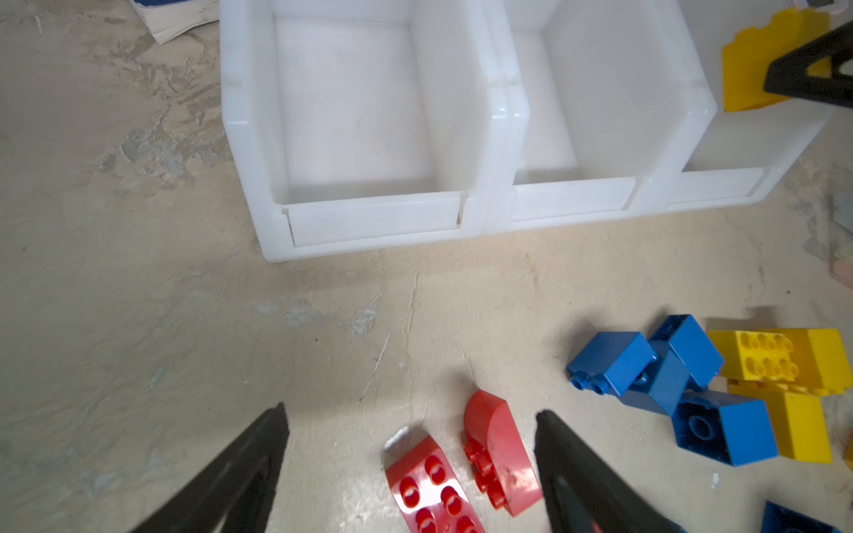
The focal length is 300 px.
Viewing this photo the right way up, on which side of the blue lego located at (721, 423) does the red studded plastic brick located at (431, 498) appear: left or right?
left
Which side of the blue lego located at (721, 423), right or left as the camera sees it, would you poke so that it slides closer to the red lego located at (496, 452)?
right
